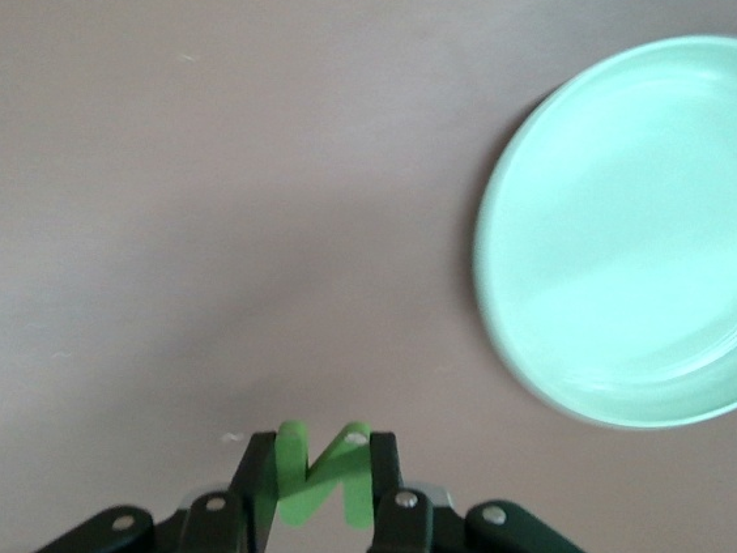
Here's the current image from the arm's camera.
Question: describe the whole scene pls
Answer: The view looks down on a plain grey-brown surface with soft shadows and a few small pale marks. A round mint green plate is cut off by the right edge, and black gripper fingers at the bottom are pinching a green zigzag-shaped piece.

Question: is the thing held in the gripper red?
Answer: No, it's green.

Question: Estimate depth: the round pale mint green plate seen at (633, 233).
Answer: 28.0 cm

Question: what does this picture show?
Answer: A black gripper holds a green letter-shaped piece, like an N or M, over a greyish surface with a mint green plate on the right.

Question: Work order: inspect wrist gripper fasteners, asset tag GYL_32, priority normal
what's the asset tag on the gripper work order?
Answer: The asset tag is GYL_32.

